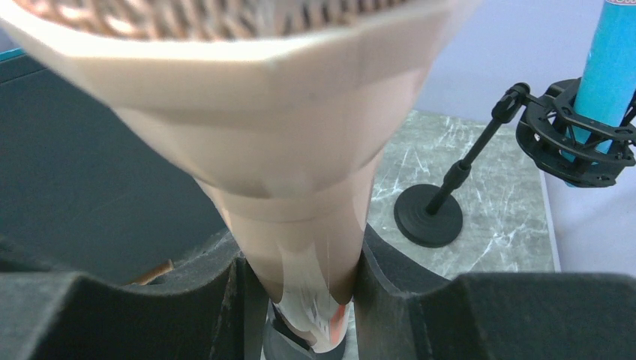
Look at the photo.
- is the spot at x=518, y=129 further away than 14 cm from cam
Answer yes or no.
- yes
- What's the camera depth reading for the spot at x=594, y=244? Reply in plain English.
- It's about 48.1 cm away.
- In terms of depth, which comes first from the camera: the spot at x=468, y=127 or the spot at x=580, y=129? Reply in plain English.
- The closer one is the spot at x=580, y=129.
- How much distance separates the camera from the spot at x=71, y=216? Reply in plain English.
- It's about 36.4 cm away.
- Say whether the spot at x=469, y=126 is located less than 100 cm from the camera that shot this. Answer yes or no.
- yes
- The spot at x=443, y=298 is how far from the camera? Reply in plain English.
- It's about 3.9 cm away.
